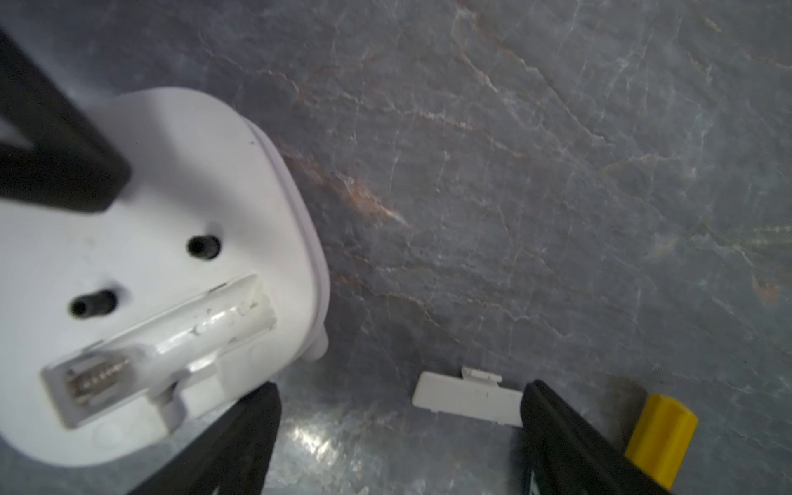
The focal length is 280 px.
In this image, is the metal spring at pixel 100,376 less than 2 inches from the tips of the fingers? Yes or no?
no
